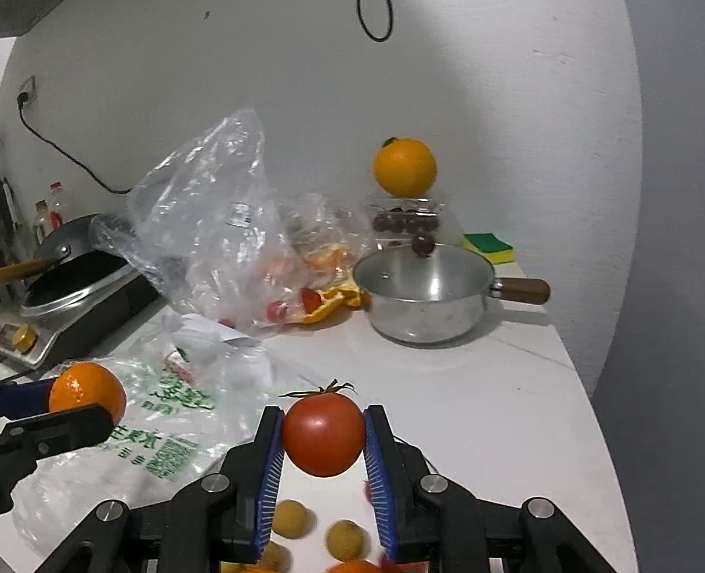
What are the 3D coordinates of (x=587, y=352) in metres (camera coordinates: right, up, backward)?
(0.556, -0.138, -0.700)

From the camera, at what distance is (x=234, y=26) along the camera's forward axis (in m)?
0.537

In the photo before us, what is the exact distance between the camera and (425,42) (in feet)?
1.680

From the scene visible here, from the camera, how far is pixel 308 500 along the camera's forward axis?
8.66 inches

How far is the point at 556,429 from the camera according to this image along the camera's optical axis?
0.841ft

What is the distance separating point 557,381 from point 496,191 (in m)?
0.400

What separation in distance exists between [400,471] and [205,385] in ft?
1.018

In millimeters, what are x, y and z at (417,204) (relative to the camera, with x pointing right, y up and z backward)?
(99, 126, -529)

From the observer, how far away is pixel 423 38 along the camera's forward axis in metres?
0.509

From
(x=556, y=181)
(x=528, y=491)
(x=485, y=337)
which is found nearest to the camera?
(x=528, y=491)

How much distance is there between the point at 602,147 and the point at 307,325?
2.045 feet

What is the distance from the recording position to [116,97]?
621 mm

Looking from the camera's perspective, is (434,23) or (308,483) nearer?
(308,483)

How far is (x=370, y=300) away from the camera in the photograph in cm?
39.4

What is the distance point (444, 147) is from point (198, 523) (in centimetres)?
64.1

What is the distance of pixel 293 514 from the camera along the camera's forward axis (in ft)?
0.619

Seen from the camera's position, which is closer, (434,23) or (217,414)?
(217,414)

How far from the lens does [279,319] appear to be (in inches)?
16.79

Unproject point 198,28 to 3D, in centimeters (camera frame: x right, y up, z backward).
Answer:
(-29.4, 54.0, -54.0)

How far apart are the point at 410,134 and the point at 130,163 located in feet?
2.047

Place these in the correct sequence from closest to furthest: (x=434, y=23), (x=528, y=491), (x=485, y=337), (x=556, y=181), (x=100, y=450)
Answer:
(x=528, y=491), (x=100, y=450), (x=485, y=337), (x=434, y=23), (x=556, y=181)

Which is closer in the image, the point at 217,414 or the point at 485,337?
the point at 217,414

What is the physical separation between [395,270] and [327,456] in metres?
0.362
